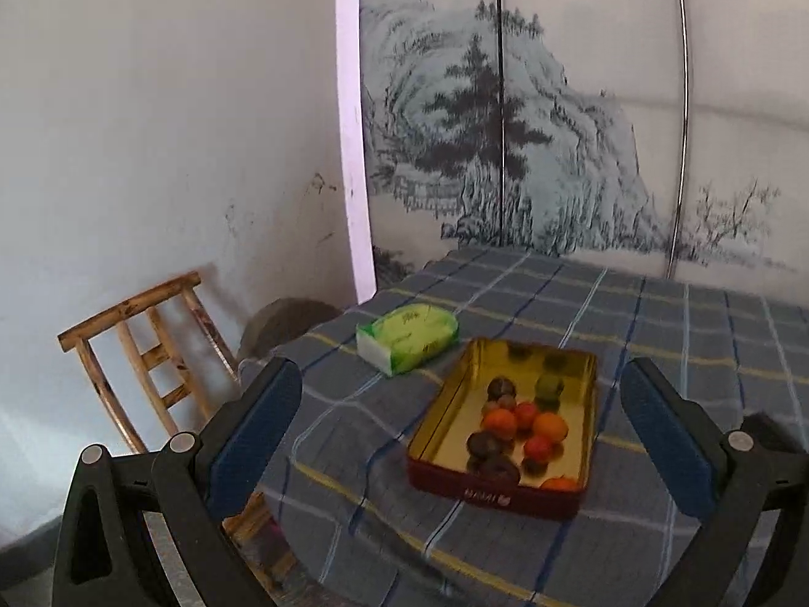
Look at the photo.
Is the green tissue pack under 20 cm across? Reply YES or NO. YES
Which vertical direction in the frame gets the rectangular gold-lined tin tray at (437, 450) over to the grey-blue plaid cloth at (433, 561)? down
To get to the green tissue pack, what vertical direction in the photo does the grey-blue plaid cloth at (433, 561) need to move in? up
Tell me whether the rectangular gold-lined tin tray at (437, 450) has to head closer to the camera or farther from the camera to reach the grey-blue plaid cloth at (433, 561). closer
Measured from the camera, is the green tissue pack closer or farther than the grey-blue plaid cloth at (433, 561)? farther
